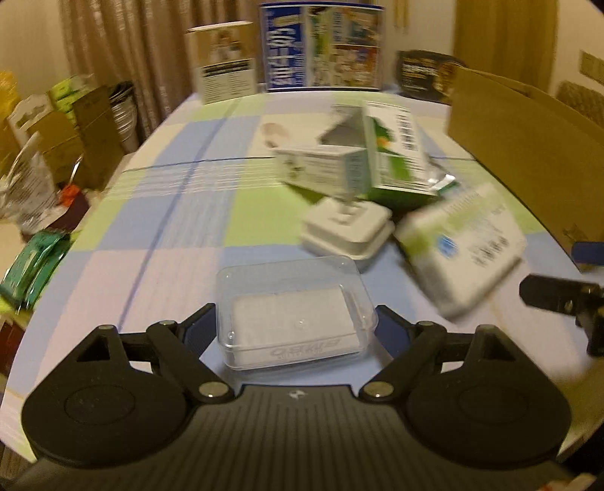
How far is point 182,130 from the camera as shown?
456 millimetres

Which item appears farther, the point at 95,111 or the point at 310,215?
the point at 95,111

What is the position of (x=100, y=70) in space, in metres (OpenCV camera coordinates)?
(-1.190, -1.032, 1.171)

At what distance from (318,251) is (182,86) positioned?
5.092 feet

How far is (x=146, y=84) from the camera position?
4.032ft

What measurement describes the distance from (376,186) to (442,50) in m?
0.804

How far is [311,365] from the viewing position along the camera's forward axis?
0.153 m

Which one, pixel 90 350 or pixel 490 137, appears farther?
pixel 490 137

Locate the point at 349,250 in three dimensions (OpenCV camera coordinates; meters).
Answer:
(0.038, 0.007, 0.201)

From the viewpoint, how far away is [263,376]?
0.485 feet

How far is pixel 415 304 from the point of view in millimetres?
185

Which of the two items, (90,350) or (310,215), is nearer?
(90,350)

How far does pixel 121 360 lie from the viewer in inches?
2.59

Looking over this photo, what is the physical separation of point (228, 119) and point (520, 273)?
19.74 inches

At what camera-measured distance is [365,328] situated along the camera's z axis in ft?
0.436

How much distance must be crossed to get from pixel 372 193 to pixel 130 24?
164.8cm

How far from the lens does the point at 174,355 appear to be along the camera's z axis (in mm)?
73
